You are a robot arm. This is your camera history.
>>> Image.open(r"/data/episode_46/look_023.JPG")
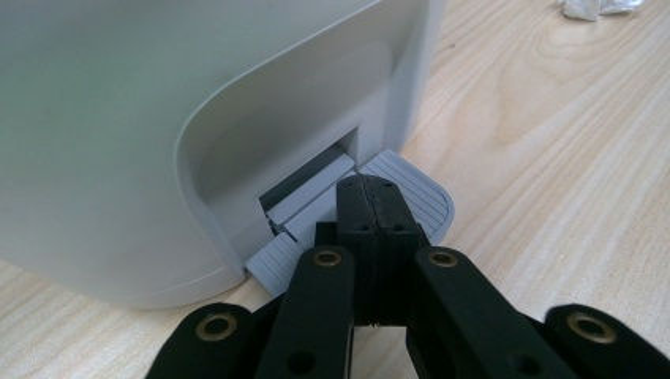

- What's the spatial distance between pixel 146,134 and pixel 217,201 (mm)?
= 33
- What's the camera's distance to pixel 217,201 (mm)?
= 85
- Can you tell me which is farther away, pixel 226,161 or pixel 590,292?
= pixel 590,292
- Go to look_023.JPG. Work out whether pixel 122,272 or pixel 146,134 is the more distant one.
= pixel 122,272
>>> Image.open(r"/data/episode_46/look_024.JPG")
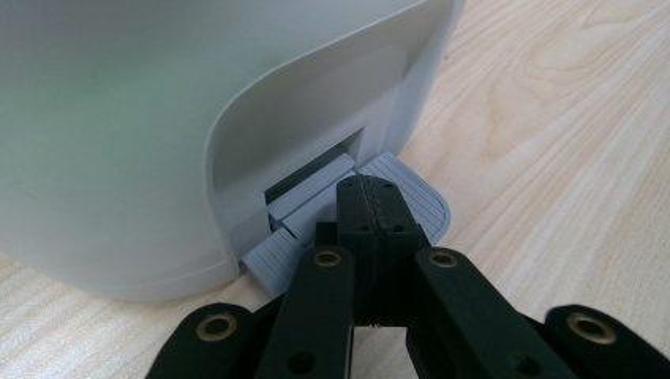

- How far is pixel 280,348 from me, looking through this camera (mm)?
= 50
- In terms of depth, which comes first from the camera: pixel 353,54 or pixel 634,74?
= pixel 353,54
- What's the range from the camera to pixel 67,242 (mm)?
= 64
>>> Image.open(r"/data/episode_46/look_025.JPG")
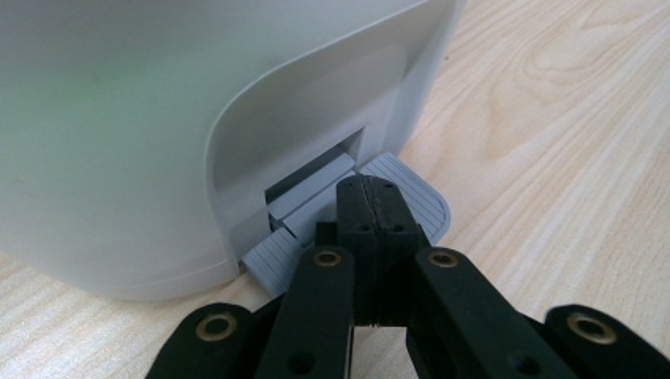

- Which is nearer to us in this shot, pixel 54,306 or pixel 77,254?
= pixel 77,254
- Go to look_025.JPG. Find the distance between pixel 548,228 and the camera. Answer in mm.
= 133
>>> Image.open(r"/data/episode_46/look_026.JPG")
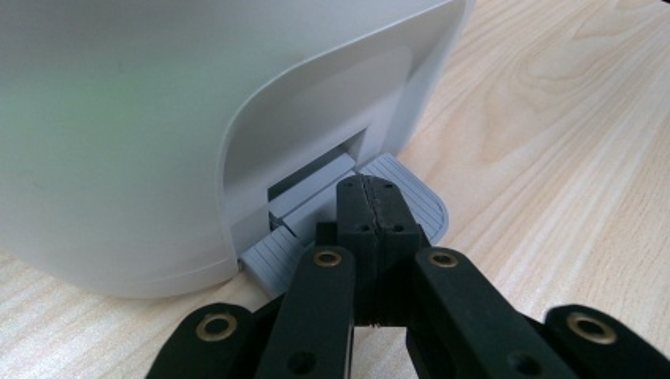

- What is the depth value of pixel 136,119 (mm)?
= 46
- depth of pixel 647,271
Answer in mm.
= 132
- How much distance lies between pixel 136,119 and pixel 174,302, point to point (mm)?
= 77
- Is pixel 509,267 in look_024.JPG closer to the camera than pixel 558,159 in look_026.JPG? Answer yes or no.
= Yes
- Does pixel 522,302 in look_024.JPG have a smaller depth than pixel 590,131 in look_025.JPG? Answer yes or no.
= Yes
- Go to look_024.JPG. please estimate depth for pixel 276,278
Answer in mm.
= 98
